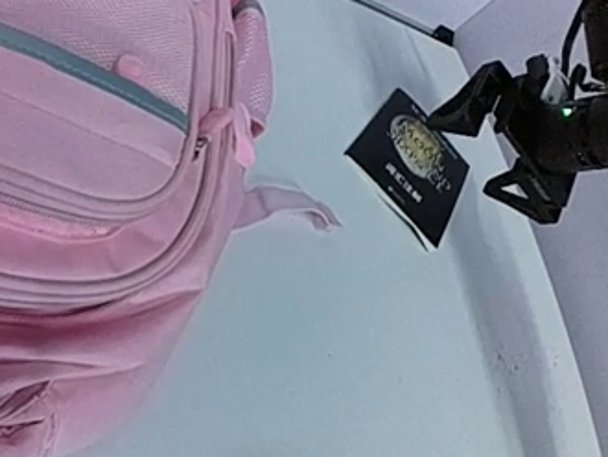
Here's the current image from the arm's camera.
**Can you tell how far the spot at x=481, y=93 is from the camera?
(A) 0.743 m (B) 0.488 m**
B

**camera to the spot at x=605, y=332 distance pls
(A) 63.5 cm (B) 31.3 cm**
A

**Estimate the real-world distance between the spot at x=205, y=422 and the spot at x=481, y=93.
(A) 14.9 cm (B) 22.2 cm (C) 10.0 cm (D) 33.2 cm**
D

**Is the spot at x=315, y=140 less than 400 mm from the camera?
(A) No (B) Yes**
A

